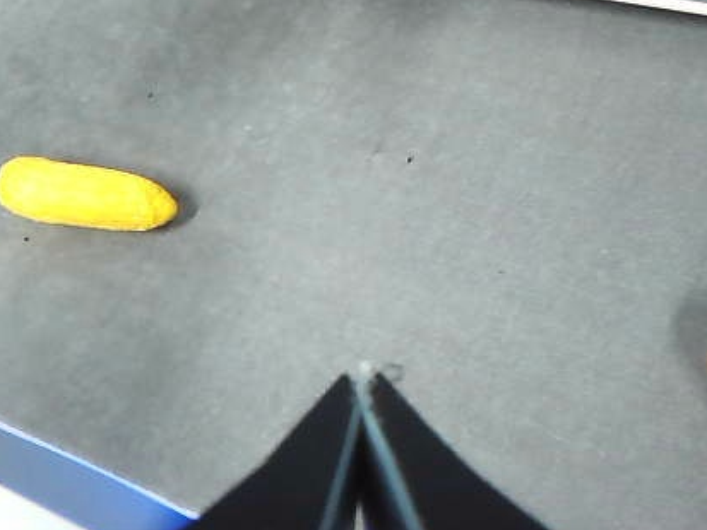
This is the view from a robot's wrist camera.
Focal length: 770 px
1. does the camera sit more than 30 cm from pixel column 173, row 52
yes
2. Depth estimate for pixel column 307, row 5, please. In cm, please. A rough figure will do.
59 cm
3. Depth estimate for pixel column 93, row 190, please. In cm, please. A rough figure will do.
51 cm
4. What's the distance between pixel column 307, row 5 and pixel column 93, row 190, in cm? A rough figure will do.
22 cm
